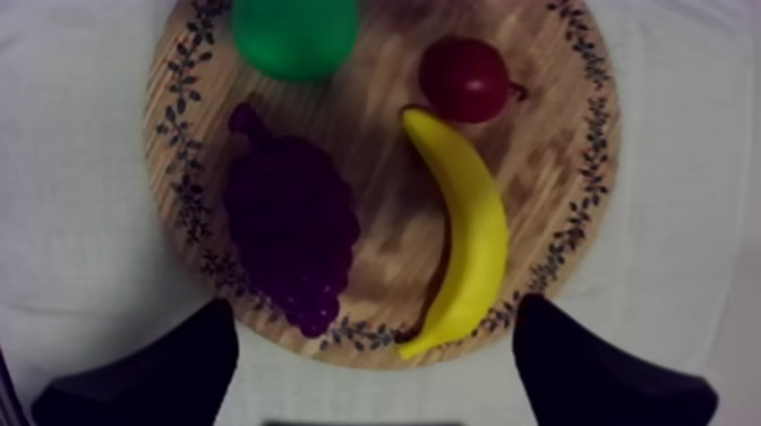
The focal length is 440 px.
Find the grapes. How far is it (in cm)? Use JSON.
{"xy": [289, 227], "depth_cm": 20.7}
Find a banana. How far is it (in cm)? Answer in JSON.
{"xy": [469, 243], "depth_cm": 24.2}
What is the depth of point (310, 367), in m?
0.277
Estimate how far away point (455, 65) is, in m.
0.215
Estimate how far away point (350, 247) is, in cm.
22.0
